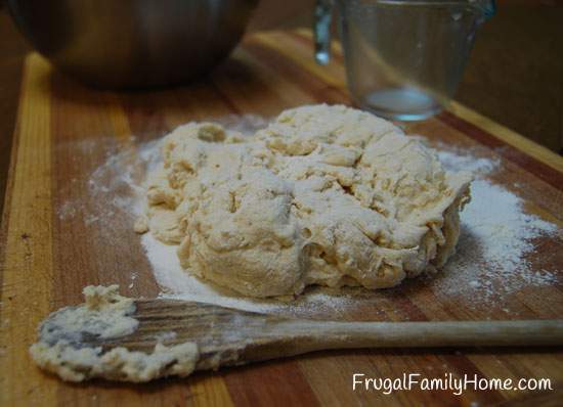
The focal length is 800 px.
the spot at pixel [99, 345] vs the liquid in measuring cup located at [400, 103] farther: liquid in measuring cup located at [400, 103]
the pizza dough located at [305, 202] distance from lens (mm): 520
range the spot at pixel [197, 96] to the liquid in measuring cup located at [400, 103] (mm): 197
